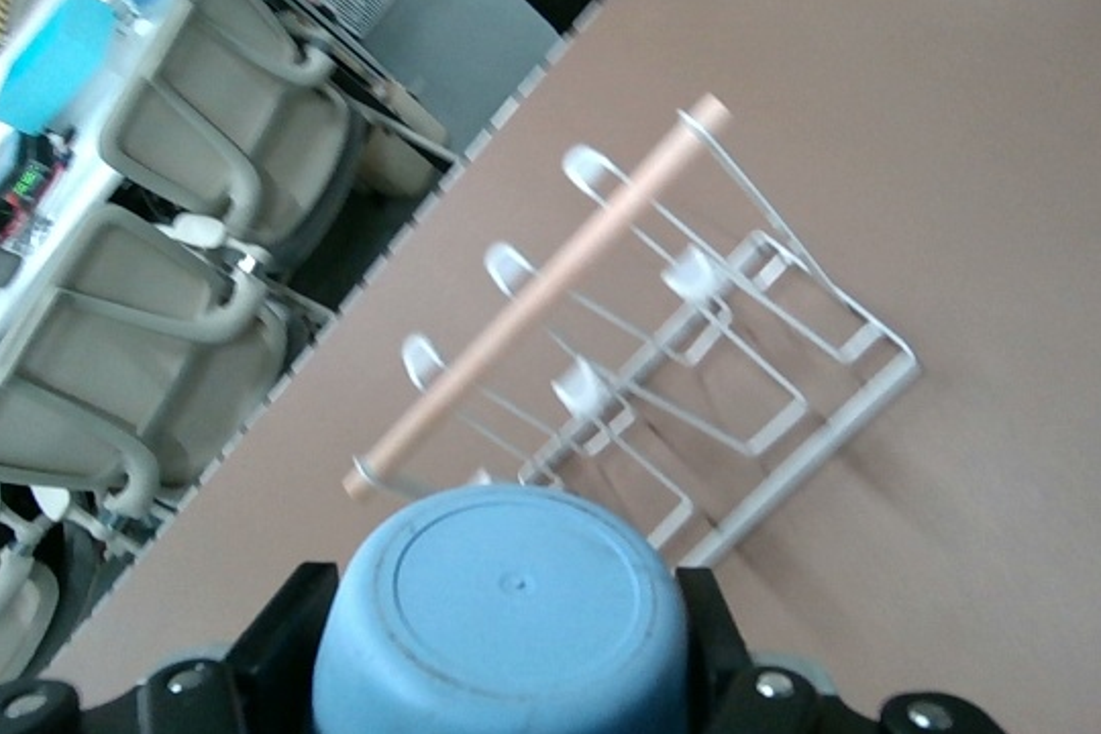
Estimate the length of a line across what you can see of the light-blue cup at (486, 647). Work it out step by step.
Real size ≈ 5.9 cm
Edge pixels: (321, 647), (686, 647)
Apparent size = 686 - 321 = 365 px
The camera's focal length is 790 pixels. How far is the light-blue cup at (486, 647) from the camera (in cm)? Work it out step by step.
Depth = focal length * real size / apparent size = 790 * 5.9 / 365 = 12.8 cm
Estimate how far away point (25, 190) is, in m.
1.787
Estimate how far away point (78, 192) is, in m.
1.623
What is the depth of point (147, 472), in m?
1.257
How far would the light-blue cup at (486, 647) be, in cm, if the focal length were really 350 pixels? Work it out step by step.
Depth = focal length * real size / apparent size = 350 * 5.9 / 365 = 5.7 cm
